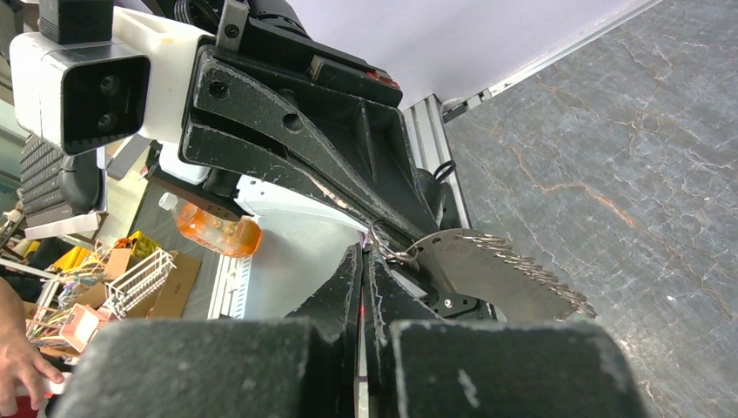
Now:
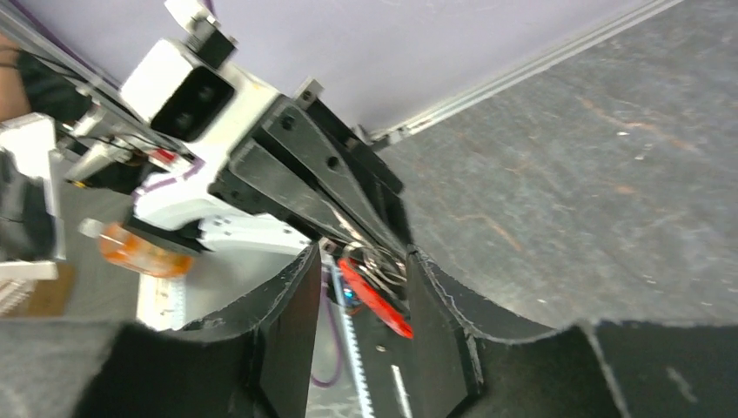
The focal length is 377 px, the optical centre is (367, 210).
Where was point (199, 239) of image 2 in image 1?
[235, 199]
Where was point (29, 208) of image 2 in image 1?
[80, 160]
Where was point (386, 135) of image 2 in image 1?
[464, 102]
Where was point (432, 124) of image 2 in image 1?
[519, 81]
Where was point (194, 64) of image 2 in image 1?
moved
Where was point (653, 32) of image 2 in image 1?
out of view
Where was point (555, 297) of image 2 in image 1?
[694, 293]
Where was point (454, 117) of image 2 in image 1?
[547, 70]
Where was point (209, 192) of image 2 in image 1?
hidden
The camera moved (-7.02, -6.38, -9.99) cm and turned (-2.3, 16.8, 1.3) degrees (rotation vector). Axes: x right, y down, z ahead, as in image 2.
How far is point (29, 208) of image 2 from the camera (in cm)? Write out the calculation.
Match in image 1: (80, 160)
Lens distortion: small
Corrected for the turn = (80, 160) rotated by (2.3, -16.8, -1.3) degrees = (-159, 134)
Shift in x = -159 - 29 = -188 px
Pixels from centre = -159 - 367 = -526 px
Depth = (focal length * move right - pixels from centre * move ahead) / shift = (377 * (-7.02) - (-526) * (-9.99)) / (-188) = (-2646.54 - 5254.74) / (-188) = -7901.28 / (-188) = 42.0 cm
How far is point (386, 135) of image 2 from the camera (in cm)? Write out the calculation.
Match in image 1: (464, 102)
Lens distortion: small
Corrected for the turn = (464, 102) rotated by (2.3, -16.8, -1.3) degrees = (349, 88)
Shift in y = 88 - 135 = -47 px
Pixels from centre = 88 - 210 = -122 px
Depth = (focal length * move down - pixels from centre * move ahead) / shift = (377 * (-6.38) - (-122) * (-9.99)) / (-47) = (-2405.26 - 1218.78) / (-47) = -3624.04 / (-47) = 77.1 cm
